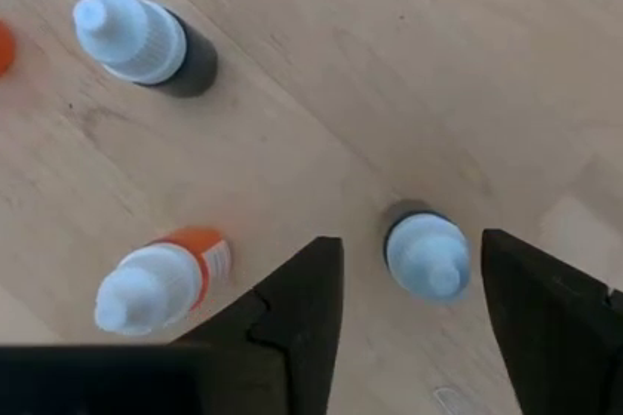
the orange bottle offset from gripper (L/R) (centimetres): 5.2 to the left
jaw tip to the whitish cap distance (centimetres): 1.8
